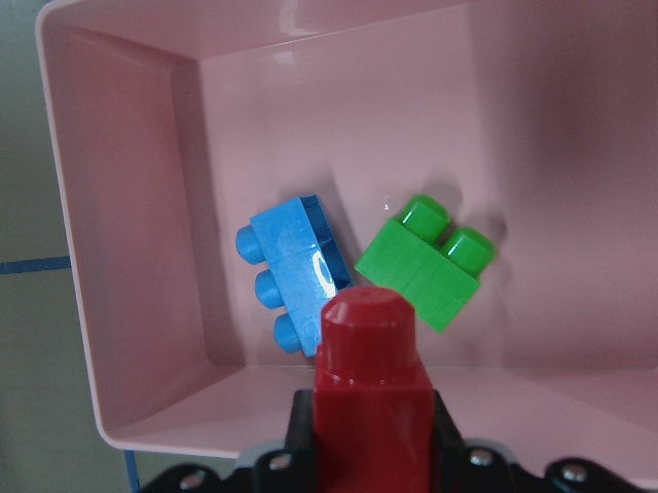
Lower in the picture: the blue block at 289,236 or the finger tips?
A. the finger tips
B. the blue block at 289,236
A.
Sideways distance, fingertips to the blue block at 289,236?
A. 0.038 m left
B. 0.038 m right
A.
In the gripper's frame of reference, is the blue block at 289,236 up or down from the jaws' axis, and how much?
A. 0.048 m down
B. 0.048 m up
B.
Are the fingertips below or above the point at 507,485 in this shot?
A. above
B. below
A.
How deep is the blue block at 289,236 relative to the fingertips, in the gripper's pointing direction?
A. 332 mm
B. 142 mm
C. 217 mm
B.
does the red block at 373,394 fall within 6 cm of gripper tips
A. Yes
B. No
A.
